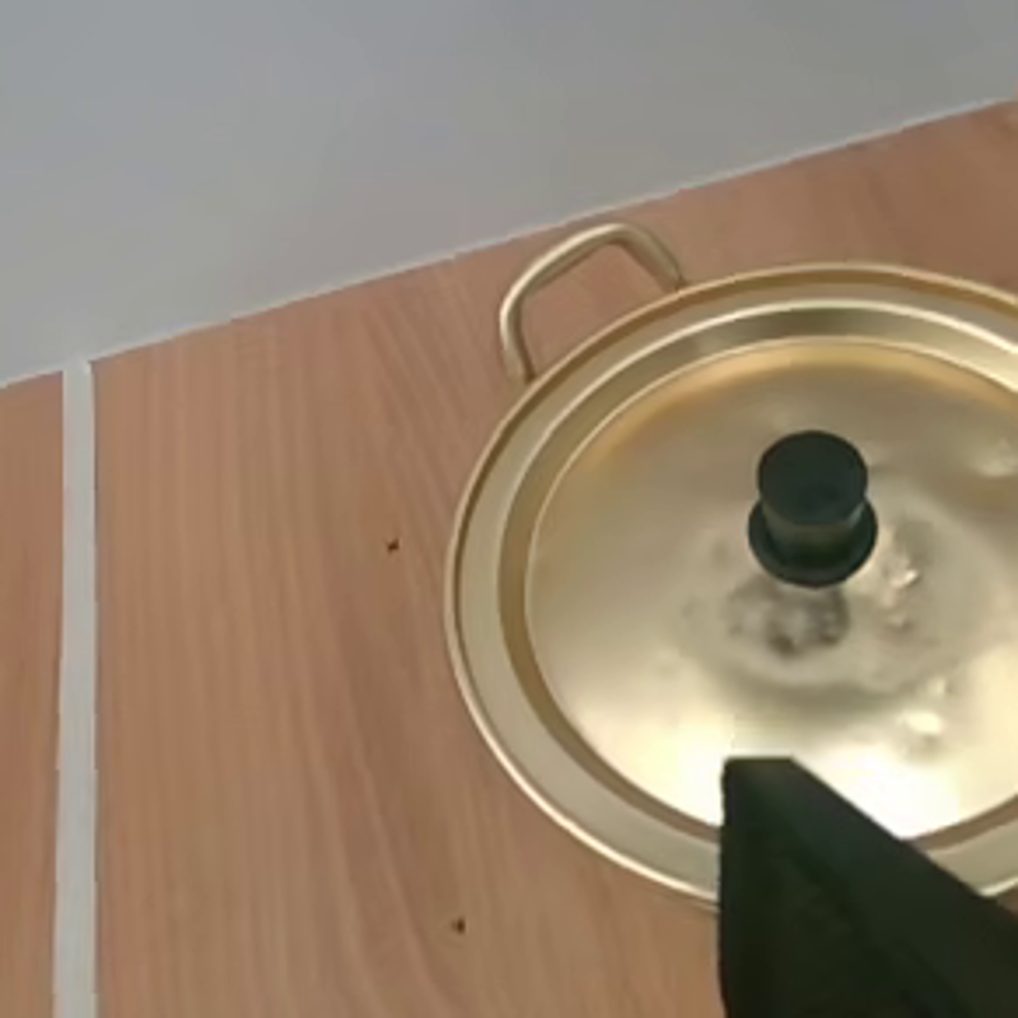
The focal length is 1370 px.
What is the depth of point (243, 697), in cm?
40.3
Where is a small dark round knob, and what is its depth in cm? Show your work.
Location: (816, 526)
Opposite edges: (813, 432), (813, 585)
Span in pixels = 585 - 432 = 153 px
Real span ≈ 3.4 cm
Distance = focal length · real span / span in pixels = 1370 · 3.4 / 153 = 30.4 cm
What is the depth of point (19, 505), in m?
0.47
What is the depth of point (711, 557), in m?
0.31
